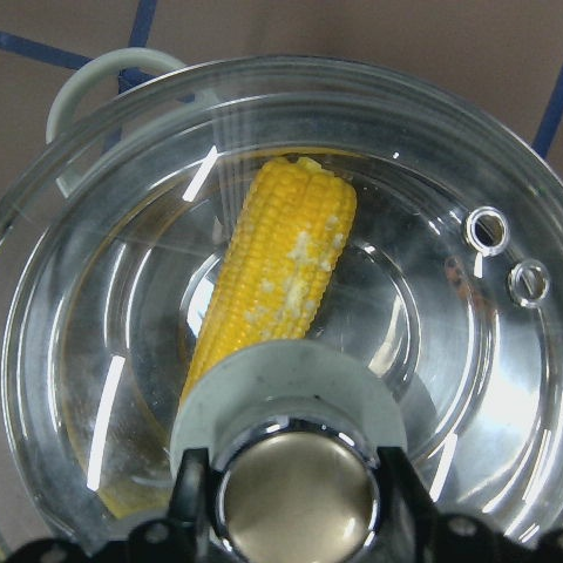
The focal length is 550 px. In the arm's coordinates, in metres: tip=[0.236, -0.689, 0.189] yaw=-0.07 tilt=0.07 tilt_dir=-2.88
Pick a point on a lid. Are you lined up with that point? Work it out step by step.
Lid: at (530, 387)
Spot straight below the gripper: (292, 477)
Gap right in the picture: about 0.096 m
Gap up in the picture: about 0.004 m
Picture right, in the arm's axes = (cos(yaw), sin(yaw)) = (cos(-0.07), sin(-0.07)) = (0.998, -0.070)
Picture up, in the arm's axes = (-sin(yaw), cos(yaw)) = (0.070, 0.998)
Move = gap right * picture right + gap up * picture up = 0.096 * (0.998, -0.070) + 0.004 * (0.070, 0.998) = (0.096, -0.003) m
Target = tip + move = (0.236, -0.689) + (0.096, -0.003) = (0.332, -0.692) m
Distance to move = sqrt(0.096^2 + (-0.003)^2) = 0.096 m
Lined up (within 0.02 m)? 0.096 >= 0.02, so no
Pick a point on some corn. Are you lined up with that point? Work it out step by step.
Corn: at (278, 269)
Spot straight below the gripper: (292, 477)
Gap right in the picture: about -0.005 m
Gap up in the picture: about 0.052 m
Picture right, in the arm's axes = (cos(yaw), sin(yaw)) = (cos(-0.07), sin(-0.07)) = (0.998, -0.070)
Picture up, in the arm's axes = (-sin(yaw), cos(yaw)) = (0.070, 0.998)
Move = gap right * picture right + gap up * picture up = -0.005 * (0.998, -0.070) + 0.052 * (0.070, 0.998) = (-0.001, 0.052) m
Target = tip + move = (0.236, -0.689) + (-0.001, 0.052) = (0.235, -0.637) m
Distance to move = sqrt((-0.001)^2 + 0.052^2) = 0.052 m
Lined up (within 0.02 m)? 0.052 >= 0.02, so no
